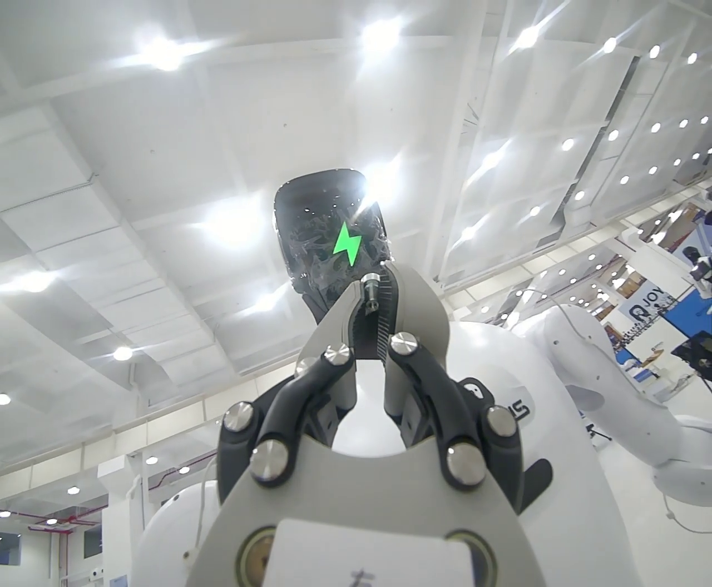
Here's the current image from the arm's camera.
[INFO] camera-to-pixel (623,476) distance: 236 cm.
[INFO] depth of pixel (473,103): 310 cm.
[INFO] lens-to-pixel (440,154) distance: 335 cm.
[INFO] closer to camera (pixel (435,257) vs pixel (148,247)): Pixel (148,247).
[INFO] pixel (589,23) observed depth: 273 cm.
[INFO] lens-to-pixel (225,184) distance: 292 cm.
